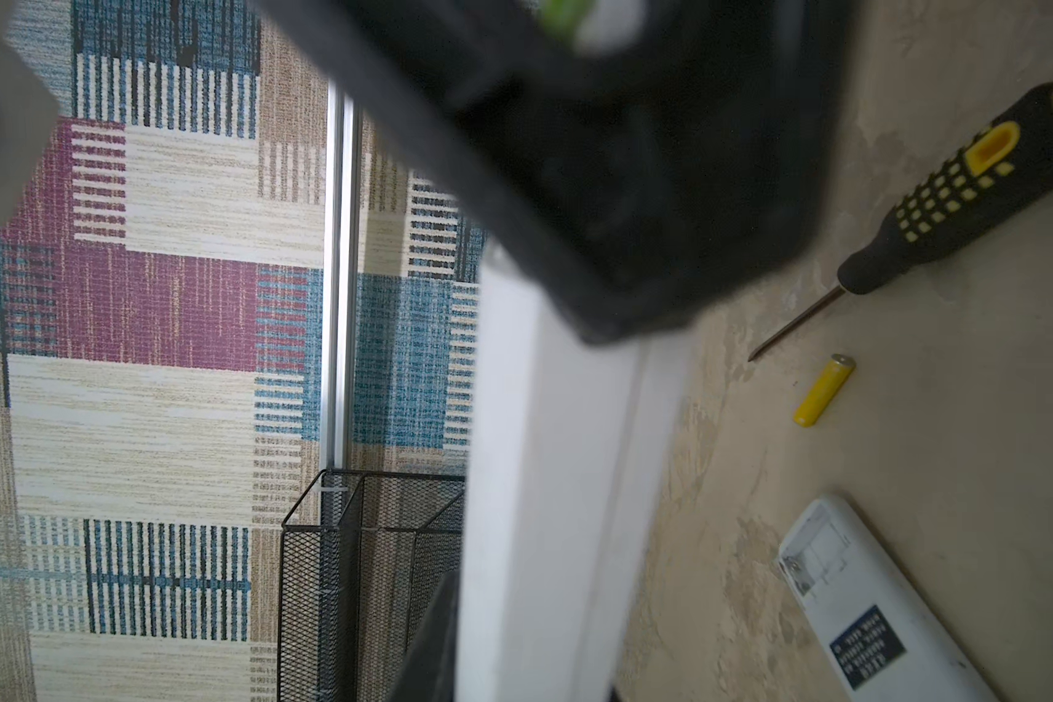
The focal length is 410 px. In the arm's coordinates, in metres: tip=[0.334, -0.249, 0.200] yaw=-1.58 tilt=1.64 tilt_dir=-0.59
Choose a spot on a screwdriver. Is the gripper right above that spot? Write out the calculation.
Screwdriver: at (932, 229)
Spot straight below the gripper: right of the image
Gap right in the image ≈ 0.123 m (measured in the arm's xy plane; from this camera angle, the point appears left of the landing spot)
Gap up in the image ≈ 0.050 m
Image right, in the arm's axes = (cos(yaw), sin(yaw)) = (cos(-1.58), sin(-1.58)) = (-0.009, -1.000)
Image up, in the arm's axes = (-sin(yaw), cos(yaw)) = (1.000, -0.009)
Move = gap right · image right + gap up · image up = 0.123 · (-0.009, -1.000) + 0.050 · (1.000, -0.009) = (0.049, -0.123) m
Target = tip + move = (0.334, -0.249) + (0.049, -0.123) = (0.383, -0.372) m
Length of the move = √(0.049² + (-0.123)²) = 0.132 m
Lined up (within 0.02 m)? 0.132 ≥ 0.02, so no
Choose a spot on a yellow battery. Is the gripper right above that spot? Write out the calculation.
Yellow battery: at (841, 365)
Spot straight below the gripper: right of the image
Gap right in the image ≈ 0.081 m (measured in the arm's xy plane; from this camera angle, the point appears left of the landing spot)
Gap up in the image ≈ 0.111 m
Image right, in the arm's axes = (cos(yaw), sin(yaw)) = (cos(-1.58), sin(-1.58)) = (-0.009, -1.000)
Image up, in the arm's axes = (-sin(yaw), cos(yaw)) = (1.000, -0.009)
Move = gap right · image right + gap up · image up = 0.081 · (-0.009, -1.000) + 0.111 · (1.000, -0.009) = (0.110, -0.082) m
Target = tip + move = (0.334, -0.249) + (0.110, -0.082) = (0.444, -0.331) m
Length of the move = √(0.110² + (-0.082)²) = 0.137 m
Lined up (within 0.02 m)? 0.137 ≥ 0.02, so no
